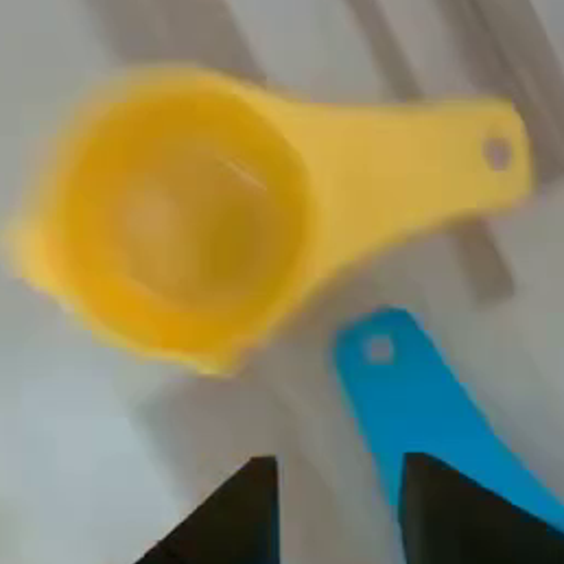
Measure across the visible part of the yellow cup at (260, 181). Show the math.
Physical span ~ 6.9 cm
Edge pixels: (195, 68), (322, 287)
Span in the image = sqrt((322 - 195)**2 + (287 - 68)**2) = 253 px
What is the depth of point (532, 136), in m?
0.233
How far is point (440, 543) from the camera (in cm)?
8.6
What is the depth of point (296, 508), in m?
0.249
